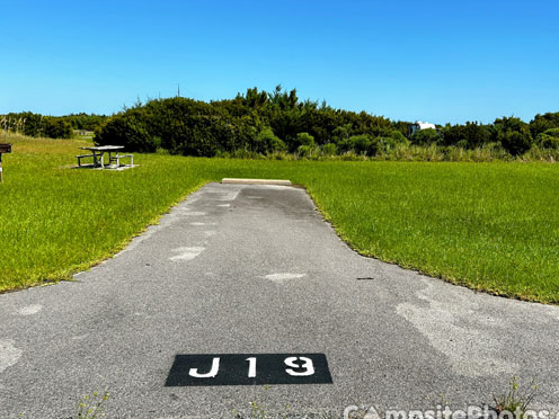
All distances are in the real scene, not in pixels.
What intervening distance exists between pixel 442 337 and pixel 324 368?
1225mm

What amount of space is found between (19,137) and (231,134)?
19.4m

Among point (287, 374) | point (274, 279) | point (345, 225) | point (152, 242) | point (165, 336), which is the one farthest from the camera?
point (345, 225)

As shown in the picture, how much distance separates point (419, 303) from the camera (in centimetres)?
469

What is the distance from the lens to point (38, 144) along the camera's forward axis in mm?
29611

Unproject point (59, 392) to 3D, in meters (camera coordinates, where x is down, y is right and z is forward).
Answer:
(1.18, -1.42, 2.89)

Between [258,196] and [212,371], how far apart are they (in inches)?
352

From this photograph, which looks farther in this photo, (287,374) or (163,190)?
(163,190)

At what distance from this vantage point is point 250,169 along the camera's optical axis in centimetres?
1912

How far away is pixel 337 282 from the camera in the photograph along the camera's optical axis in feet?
17.4

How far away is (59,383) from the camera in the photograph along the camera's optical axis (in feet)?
9.82

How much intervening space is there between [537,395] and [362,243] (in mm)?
4117

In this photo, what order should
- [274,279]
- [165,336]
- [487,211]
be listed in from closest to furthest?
1. [165,336]
2. [274,279]
3. [487,211]

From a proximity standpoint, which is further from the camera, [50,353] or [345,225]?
[345,225]

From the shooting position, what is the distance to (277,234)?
7.69 m

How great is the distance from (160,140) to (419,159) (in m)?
14.6

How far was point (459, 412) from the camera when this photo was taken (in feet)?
9.24

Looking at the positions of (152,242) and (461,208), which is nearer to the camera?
(152,242)

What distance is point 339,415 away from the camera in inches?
108

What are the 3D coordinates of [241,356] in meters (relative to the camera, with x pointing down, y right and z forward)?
(1.12, -0.29, 3.44)

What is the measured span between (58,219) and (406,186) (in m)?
10.2

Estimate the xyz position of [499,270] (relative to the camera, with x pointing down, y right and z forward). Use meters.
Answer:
(0.77, 2.76, 5.76)

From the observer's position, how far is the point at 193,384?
3.03m
